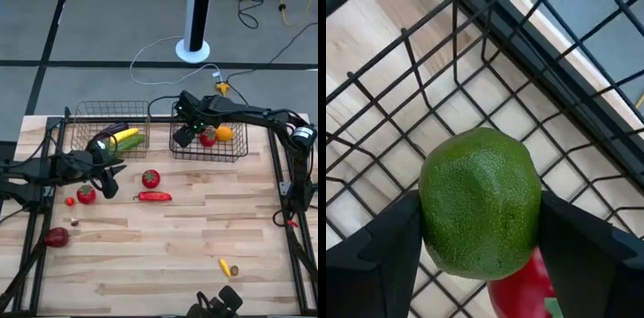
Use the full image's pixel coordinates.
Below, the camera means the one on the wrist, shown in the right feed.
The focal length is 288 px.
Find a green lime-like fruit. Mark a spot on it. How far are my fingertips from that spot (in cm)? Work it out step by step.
Where the fingertips would meet: at (485, 205), depth ≈ 10.9 cm
Green lime-like fruit: at (480, 202), depth ≈ 8.6 cm
Ahead = object depth − fingertip depth = 8.6 − 10.9 = -2.3 cm
Right of the fingertips ≈ -0.4 cm
Down from the fingertips ≈ -0.5 cm
Total distance = √(ahead² + right² + down²) = √((-2.3)² + (-0.4)² + (-0.5)²) = 2.4 cm
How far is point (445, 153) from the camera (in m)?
0.093
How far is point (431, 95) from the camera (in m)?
0.198
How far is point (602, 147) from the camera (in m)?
0.205
